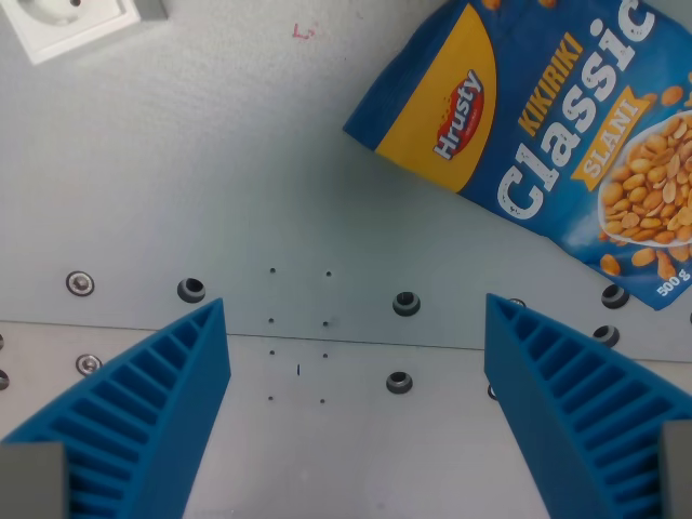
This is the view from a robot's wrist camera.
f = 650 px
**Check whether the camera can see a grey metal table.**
Yes

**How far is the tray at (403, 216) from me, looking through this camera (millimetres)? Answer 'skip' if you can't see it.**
skip

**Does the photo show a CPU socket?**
No

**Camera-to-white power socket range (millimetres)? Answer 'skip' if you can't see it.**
Roughly 271 mm from the viewpoint.

